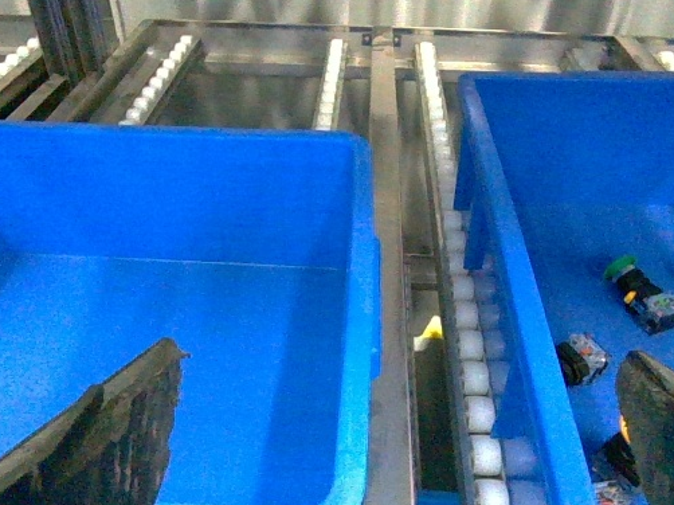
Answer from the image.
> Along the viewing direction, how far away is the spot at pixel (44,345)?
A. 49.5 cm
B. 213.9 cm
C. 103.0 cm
A.
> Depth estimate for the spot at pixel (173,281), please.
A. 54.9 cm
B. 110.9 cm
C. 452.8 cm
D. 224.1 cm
A.
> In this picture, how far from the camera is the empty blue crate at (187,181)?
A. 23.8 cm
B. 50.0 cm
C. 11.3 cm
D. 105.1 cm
B.
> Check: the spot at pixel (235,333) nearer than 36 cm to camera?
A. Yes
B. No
B.
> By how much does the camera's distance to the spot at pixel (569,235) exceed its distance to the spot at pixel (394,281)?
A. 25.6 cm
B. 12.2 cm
B.
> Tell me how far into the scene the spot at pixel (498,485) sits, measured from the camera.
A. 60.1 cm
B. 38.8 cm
B.
